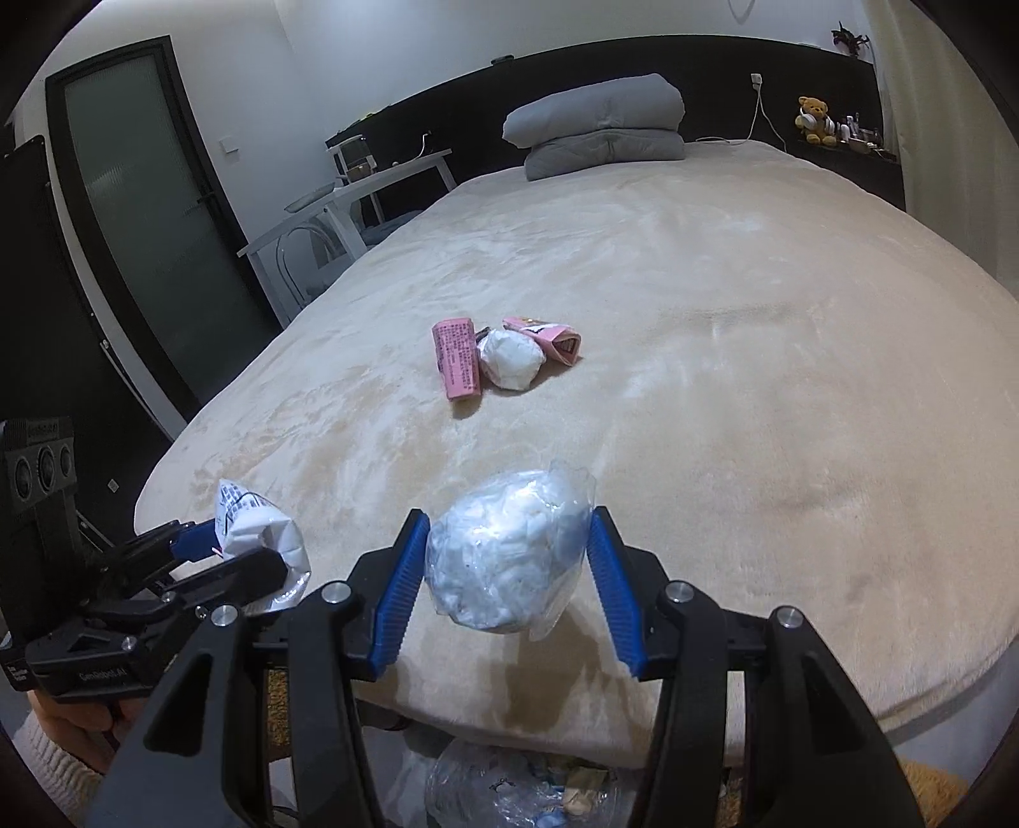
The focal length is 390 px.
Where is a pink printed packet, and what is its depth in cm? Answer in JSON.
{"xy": [560, 343], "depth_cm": 30.5}
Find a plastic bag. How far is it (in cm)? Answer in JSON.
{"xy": [504, 556], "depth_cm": 9.6}
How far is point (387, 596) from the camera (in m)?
0.078
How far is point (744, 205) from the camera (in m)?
0.519
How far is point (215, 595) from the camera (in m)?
0.099
